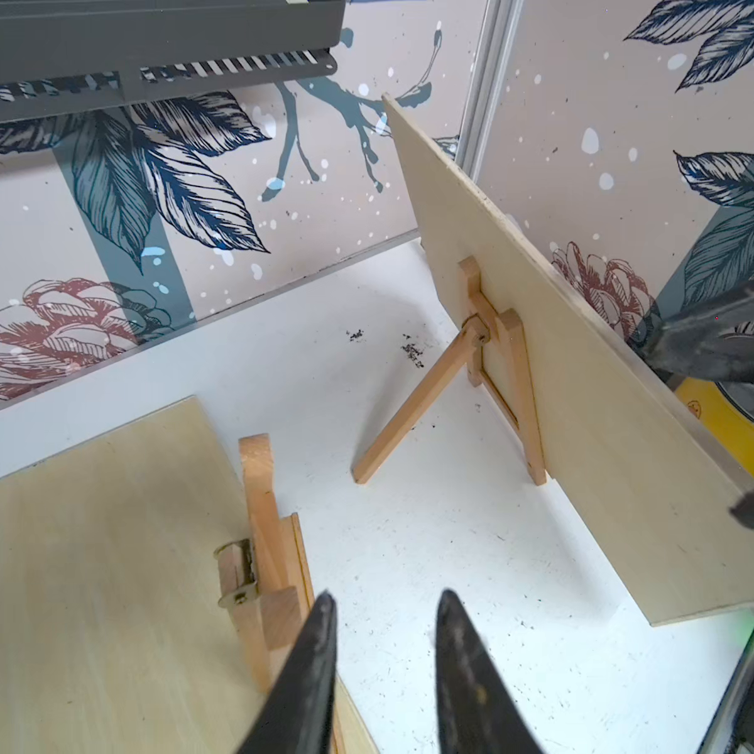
camera-to-wooden easel at (484, 315) distance = 0.381 metres
L/R of the wooden easel at (484, 315) w.r.t. gripper = right
